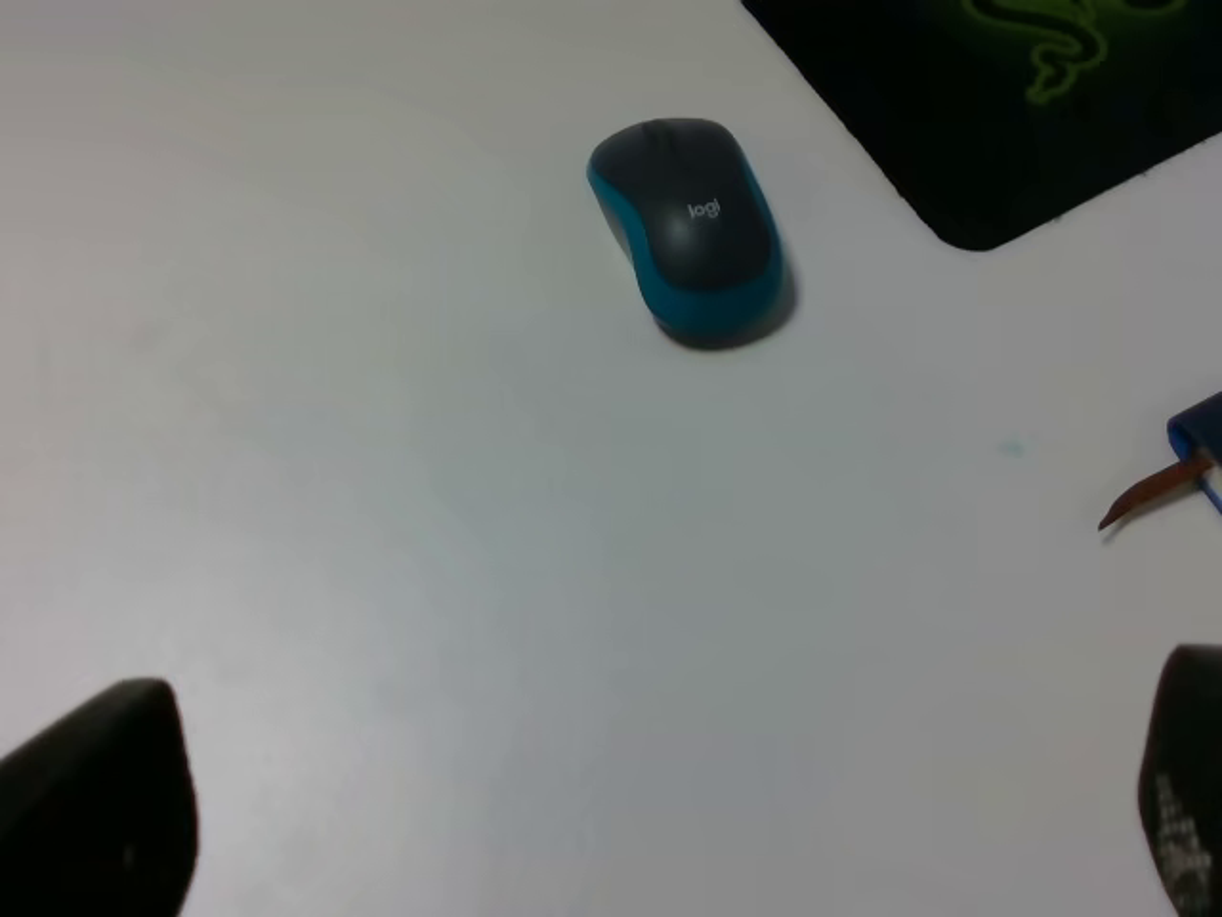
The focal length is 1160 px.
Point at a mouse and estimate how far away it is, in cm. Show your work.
Pixel: (673, 180)
Edge pixels: (646, 123), (744, 334)
Span in pixels = sqrt((744 - 646)**2 + (334 - 123)**2) = 233 px
Real span ~ 9.2 cm
Depth = focal length * real span / span in pixels = 1160 * 9.2 / 233 = 45.8 cm
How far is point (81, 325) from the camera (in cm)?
43.6
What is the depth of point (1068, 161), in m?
0.466
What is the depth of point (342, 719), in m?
0.371
